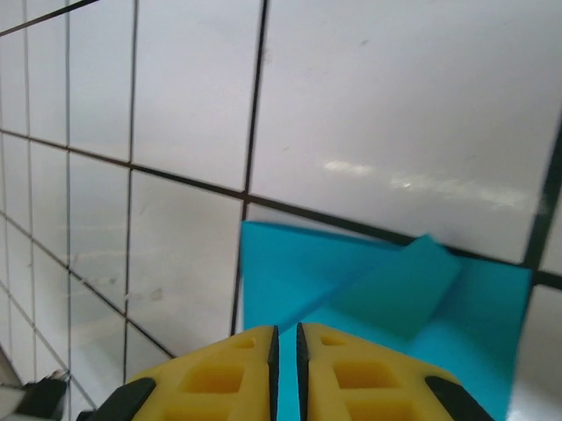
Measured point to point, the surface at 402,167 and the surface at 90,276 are 249mm apart.
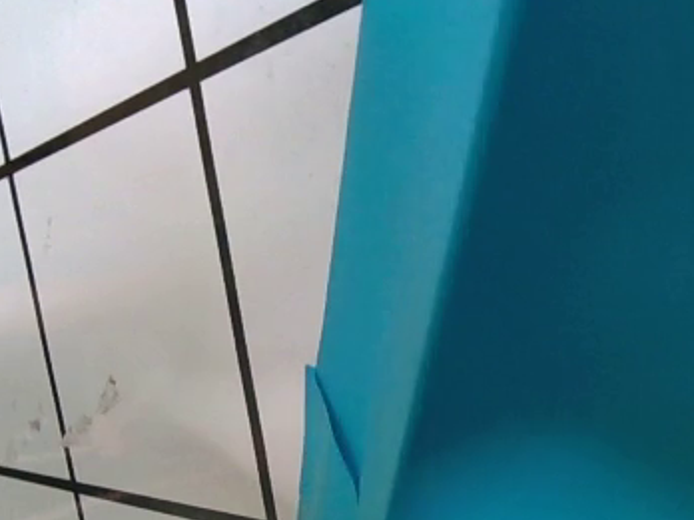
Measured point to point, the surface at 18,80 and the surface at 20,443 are 123mm apart.
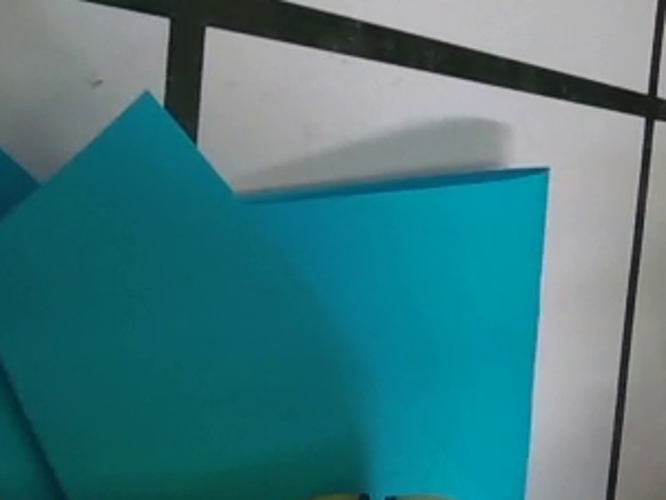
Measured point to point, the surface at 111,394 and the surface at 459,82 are 59mm apart.
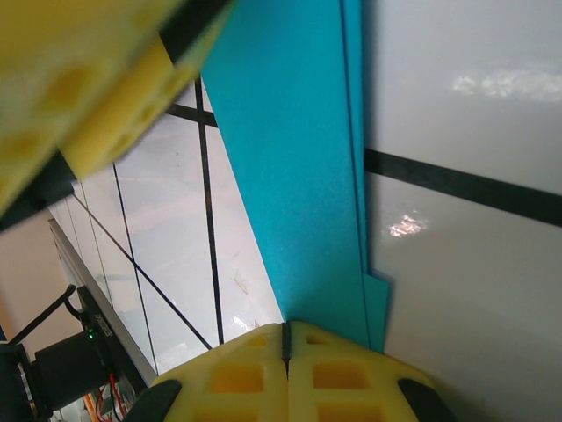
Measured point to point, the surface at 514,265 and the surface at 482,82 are 25mm apart.
